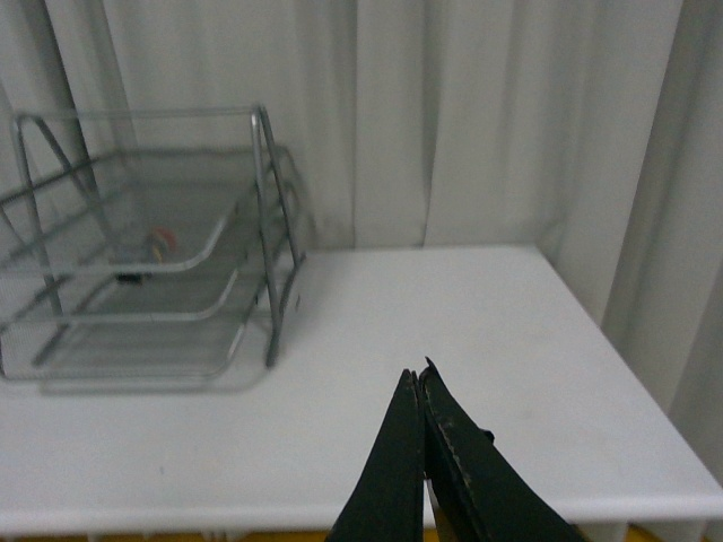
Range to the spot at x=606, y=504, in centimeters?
35.5 centimeters.
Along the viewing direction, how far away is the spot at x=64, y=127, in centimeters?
62.7 centimeters.
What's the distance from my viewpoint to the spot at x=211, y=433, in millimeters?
431 millimeters.
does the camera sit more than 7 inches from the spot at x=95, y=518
Yes.
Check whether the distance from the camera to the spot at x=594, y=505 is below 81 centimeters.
Yes.
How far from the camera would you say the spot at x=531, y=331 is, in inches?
21.8 inches.
